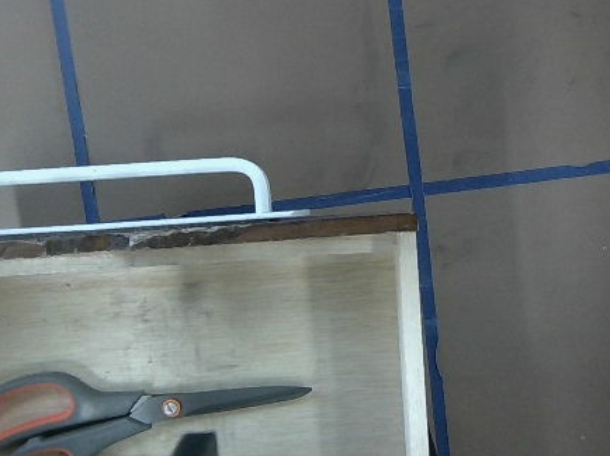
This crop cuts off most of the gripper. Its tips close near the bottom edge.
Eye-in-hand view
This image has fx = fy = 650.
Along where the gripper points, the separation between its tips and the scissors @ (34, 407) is 21.1 cm.
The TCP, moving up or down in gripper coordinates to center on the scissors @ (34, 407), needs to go 8.0 cm down.
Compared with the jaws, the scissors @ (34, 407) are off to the left.
